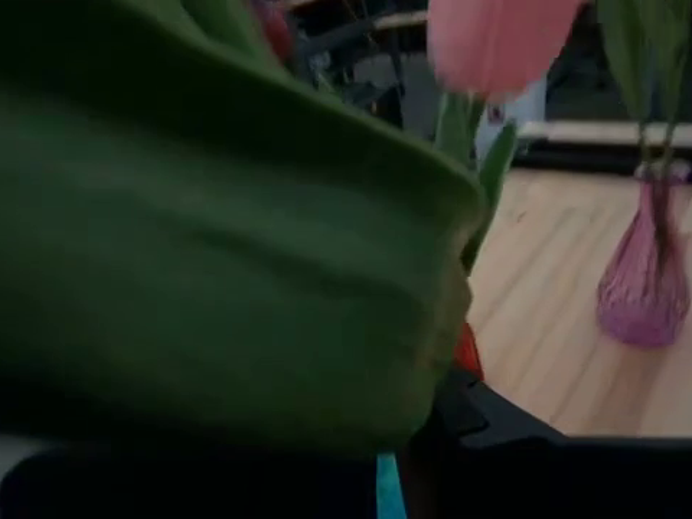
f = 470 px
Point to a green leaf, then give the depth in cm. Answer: (154,216), 5.6 cm
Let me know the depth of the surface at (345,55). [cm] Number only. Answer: 382.7
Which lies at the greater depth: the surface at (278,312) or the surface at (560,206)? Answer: surface at (560,206)
